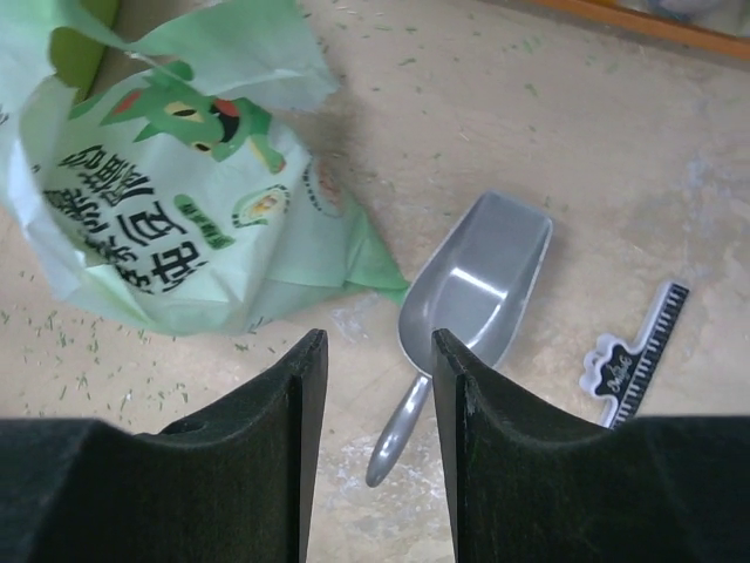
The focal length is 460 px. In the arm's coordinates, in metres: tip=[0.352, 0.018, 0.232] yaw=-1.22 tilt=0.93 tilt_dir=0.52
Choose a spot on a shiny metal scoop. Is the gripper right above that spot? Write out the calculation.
Shiny metal scoop: at (472, 290)
Going straight down, the gripper lands at: (444, 311)
Error right in the picture ≈ 0.022 m
Error up in the picture ≈ 0.016 m
Picture right, in the arm's axes = (cos(yaw), sin(yaw)) = (cos(-1.22), sin(-1.22)) = (0.344, -0.939)
Picture up, in the arm's axes = (-sin(yaw), cos(yaw)) = (0.939, 0.344)
Move = error right * picture right + error up * picture up = 0.022 * (0.344, -0.939) + 0.016 * (0.939, 0.344) = (0.023, -0.015) m
New position = tip + move = (0.352, 0.018) + (0.023, -0.015) = (0.375, 0.003) m
Distance to move = sqrt(0.023^2 + (-0.015)^2) = 0.027 m
Lined up (within 0.02 m)? 0.027 >= 0.02, so no
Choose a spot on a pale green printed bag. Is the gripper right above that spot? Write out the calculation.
Pale green printed bag: at (176, 211)
Going straight down, the gripper lands at: (444, 311)
Error right in the picture ≈ -0.132 m
Error up in the picture ≈ 0.060 m
Picture right, in the arm's axes = (cos(yaw), sin(yaw)) = (cos(-1.22), sin(-1.22)) = (0.344, -0.939)
Picture up, in the arm's axes = (-sin(yaw), cos(yaw)) = (0.939, 0.344)
Move = error right * picture right + error up * picture up = -0.132 * (0.344, -0.939) + 0.060 * (0.939, 0.344) = (0.011, 0.145) m
New position = tip + move = (0.352, 0.018) + (0.011, 0.145) = (0.363, 0.163) m
Distance to move = sqrt(0.011^2 + 0.145^2) = 0.145 m
Lined up (within 0.02 m)? 0.145 >= 0.02, so no
